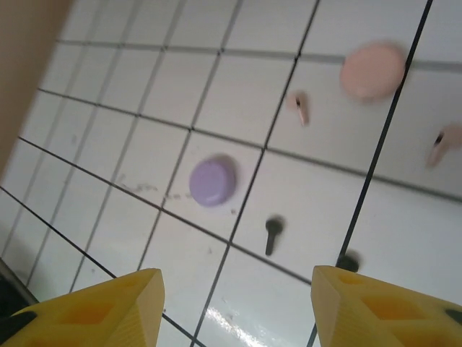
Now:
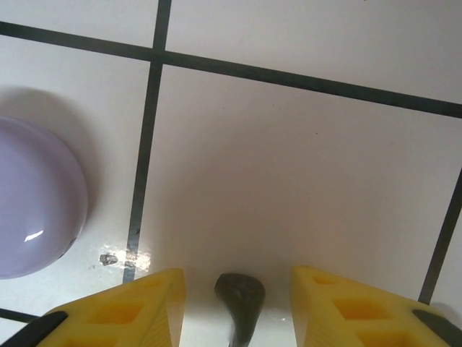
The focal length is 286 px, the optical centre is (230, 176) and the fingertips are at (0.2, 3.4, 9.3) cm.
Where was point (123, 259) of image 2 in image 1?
[238, 213]
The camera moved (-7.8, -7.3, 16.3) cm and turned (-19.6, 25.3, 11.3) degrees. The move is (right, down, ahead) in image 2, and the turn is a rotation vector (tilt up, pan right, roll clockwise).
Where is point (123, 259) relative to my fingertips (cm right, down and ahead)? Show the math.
Match in image 1: (238, 213)
Lens distortion: small
Corrected for the turn = (238, 213) rotated by (19.6, -25.3, -11.3) degrees = (101, 123)
Shift in y = 123 − 259 = -136 px
Pixels from centre = 123 − 176 = -53 px
Depth = (focal length × move down − pixels from centre × move ahead) / shift = (286 × (-7.3) − (-53) × 16.3) / (-136) = (-2087.8 − (-863.9)) / (-136) = -1223.9 / (-136) = 9.0 cm
Right of the camera = (x − centre x) × depth / focal length = (123 − 230) × 9.0 / 286 = -3.4 cm
Down from the camera = (y − centre y) × depth / focal length = (259 − 176) × 9.0 / 286 = 2.6 cm
Offset = (right, down, depth) − fingertips = (-3.4, 2.6, 9.0) − (0.2, 3.4, 9.3) = (-3.6, -0.8, -0.3) cm
Between the fingers? maybe
